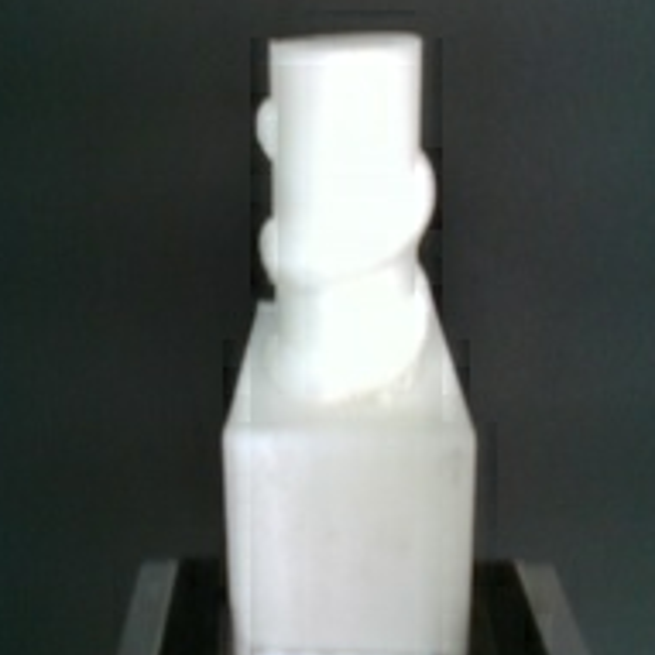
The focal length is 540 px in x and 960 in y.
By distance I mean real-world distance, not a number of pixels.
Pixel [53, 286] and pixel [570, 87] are twelve centimetres apart.
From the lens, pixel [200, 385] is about thirteen centimetres away.
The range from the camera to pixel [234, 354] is thirteen centimetres.
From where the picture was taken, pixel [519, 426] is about thirteen centimetres away.
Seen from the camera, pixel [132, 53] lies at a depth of twelve centimetres.
